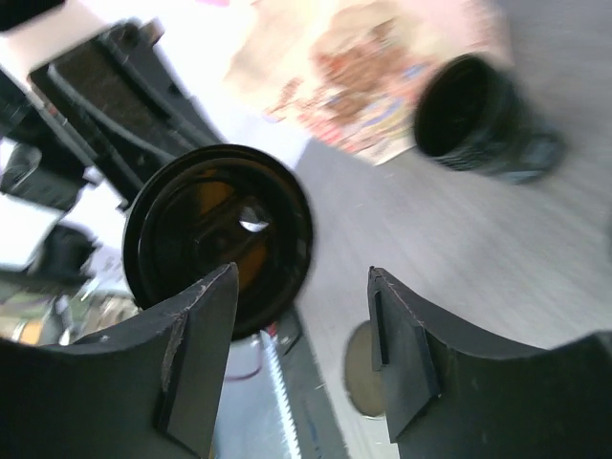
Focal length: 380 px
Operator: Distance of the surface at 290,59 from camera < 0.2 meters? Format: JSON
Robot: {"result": false}
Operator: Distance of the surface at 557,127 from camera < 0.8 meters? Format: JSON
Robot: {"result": true}
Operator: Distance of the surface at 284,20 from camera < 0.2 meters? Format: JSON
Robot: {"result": false}
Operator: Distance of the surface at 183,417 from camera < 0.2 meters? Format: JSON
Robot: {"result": true}
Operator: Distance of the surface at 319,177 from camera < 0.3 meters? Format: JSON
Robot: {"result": false}
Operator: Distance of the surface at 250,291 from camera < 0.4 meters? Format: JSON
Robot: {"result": true}
